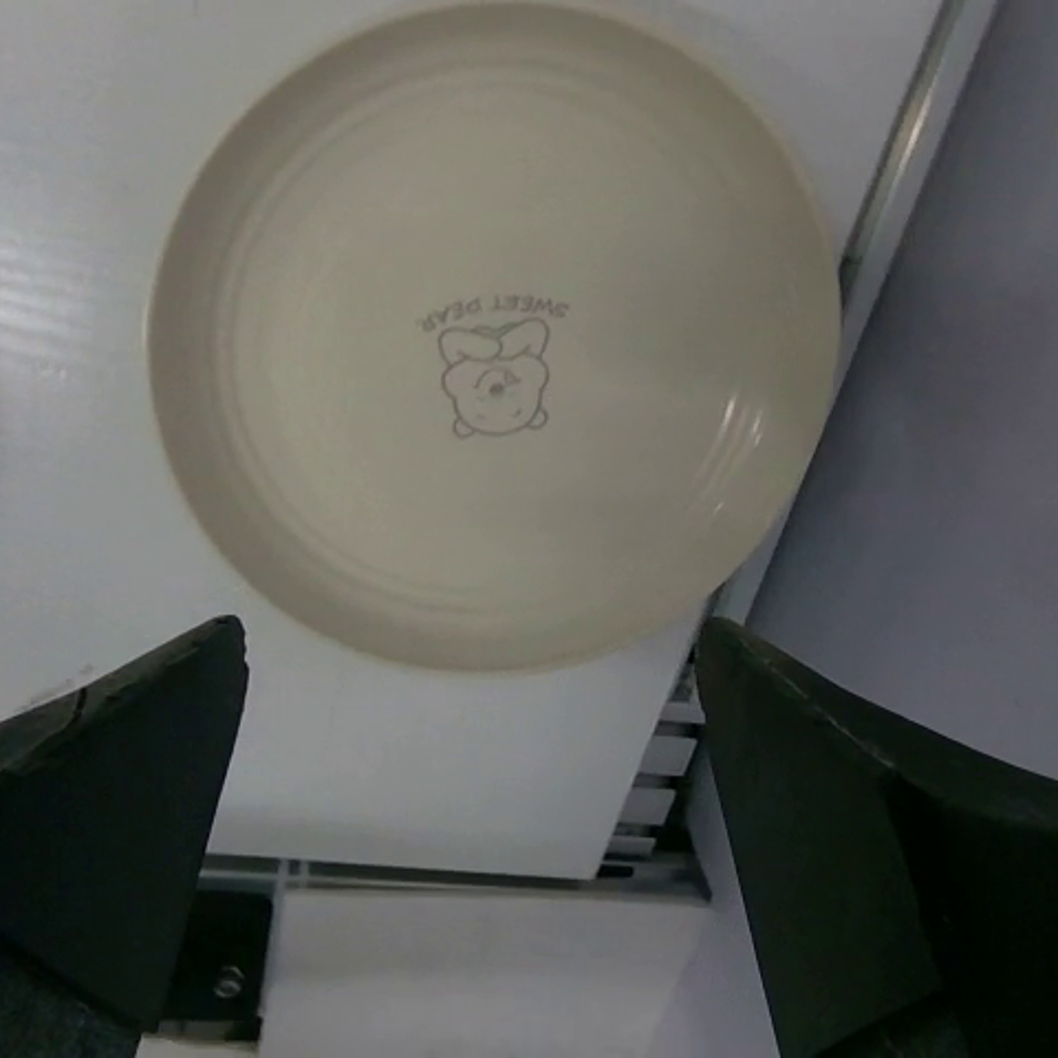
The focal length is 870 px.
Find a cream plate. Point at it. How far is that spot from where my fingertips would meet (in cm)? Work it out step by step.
Where the fingertips would meet: pixel (467, 632), depth ≈ 14.9 cm
Cream plate: pixel (492, 340), depth ≈ 26.3 cm
Ahead = object depth - fingertip depth = 26.3 - 14.9 = 11.4 cm
Right of the fingertips ≈ 0.4 cm
Down from the fingertips ≈ -7.4 cm
Distance = sqrt(ahead^2 + right^2 + down^2) = sqrt(11.4^2 + 0.4^2 + (-7.4)^2) = 13.6 cm
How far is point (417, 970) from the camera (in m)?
0.388
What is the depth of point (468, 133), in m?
0.236
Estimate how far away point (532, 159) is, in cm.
24.0
